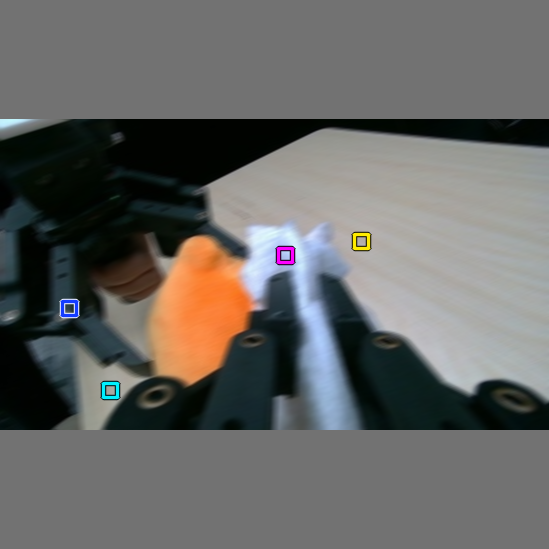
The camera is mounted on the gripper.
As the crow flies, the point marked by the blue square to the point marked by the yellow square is 0.272m.
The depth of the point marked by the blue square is 0.133m.
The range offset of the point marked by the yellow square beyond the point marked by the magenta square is 0.202m.
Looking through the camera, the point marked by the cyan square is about 0.247m away.
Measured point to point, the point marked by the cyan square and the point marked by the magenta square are 0.229m apart.
